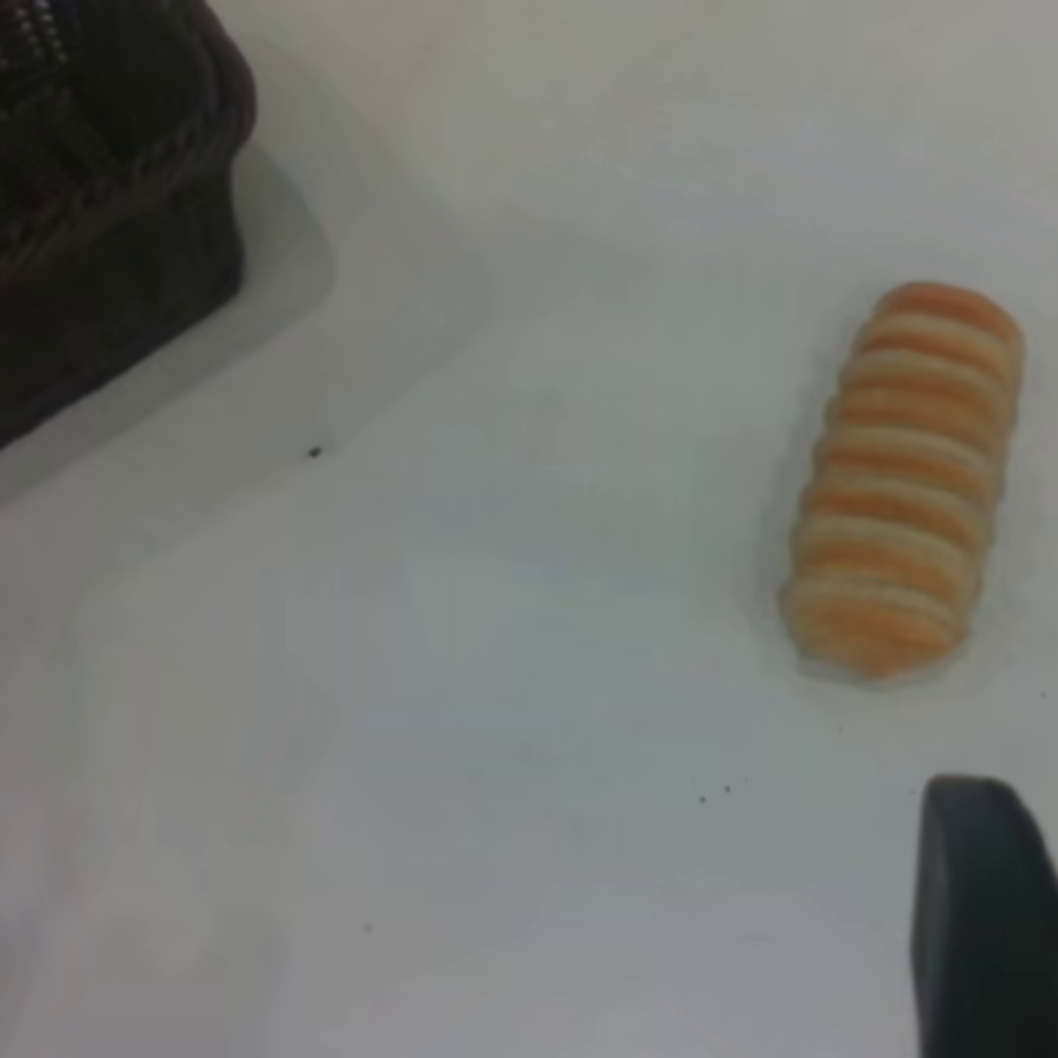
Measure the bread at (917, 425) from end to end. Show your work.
Actual size ~ 14.0 cm
Edge pixels: (861, 673), (948, 288)
Size in the image = sqrt((948 - 861)**2 + (673 - 288)**2) = 395 px
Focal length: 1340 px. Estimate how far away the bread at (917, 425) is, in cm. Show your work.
Depth = focal length * actual size / size in the image = 1340 * 14.0 / 395 = 47.5 cm
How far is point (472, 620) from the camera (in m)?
0.470
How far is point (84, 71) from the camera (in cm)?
53.7
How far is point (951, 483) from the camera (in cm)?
44.1
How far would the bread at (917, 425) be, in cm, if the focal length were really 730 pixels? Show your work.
Depth = focal length * actual size / size in the image = 730 * 14.0 / 395 = 25.9 cm
